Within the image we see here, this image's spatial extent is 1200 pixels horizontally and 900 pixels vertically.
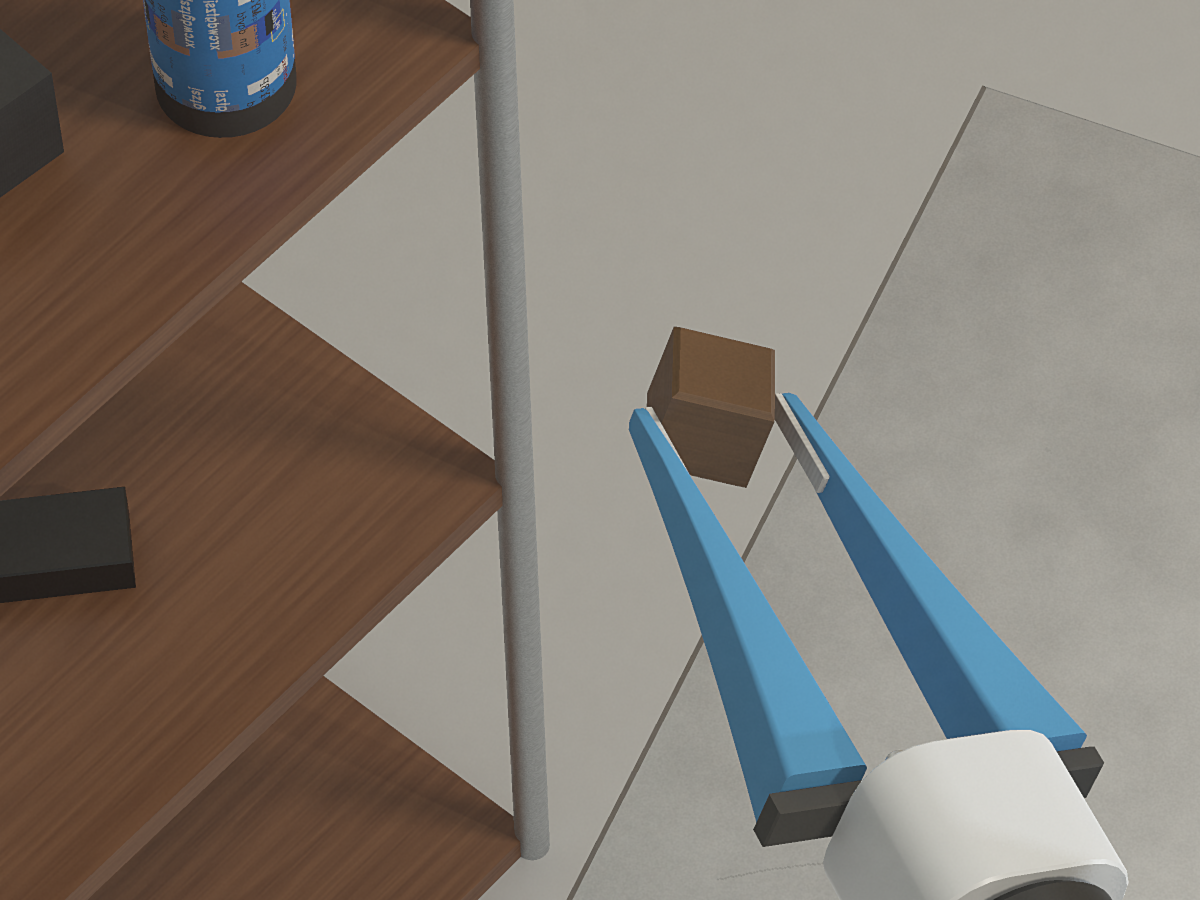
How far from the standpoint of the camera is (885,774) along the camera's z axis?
1.125 meters

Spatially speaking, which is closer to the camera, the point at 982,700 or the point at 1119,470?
the point at 982,700

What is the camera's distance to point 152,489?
7.105 feet

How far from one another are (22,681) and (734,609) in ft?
3.234

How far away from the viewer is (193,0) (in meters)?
1.841

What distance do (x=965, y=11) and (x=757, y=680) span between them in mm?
1589

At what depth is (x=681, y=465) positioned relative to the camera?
1198mm

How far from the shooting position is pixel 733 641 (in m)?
1.160

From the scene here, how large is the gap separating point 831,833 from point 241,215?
0.784 metres

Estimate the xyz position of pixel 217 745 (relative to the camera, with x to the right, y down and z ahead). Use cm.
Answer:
(-15.5, 12.0, 209.2)

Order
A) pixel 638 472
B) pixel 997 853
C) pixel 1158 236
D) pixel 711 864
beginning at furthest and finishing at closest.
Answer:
pixel 638 472 > pixel 1158 236 > pixel 711 864 > pixel 997 853

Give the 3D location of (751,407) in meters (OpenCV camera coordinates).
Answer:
(0.035, -0.010, 1.208)

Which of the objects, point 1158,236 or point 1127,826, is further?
point 1158,236

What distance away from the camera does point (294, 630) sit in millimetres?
2124

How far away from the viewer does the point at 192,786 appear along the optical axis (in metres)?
2.087

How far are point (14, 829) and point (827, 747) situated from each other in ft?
3.214

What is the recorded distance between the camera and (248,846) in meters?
2.400
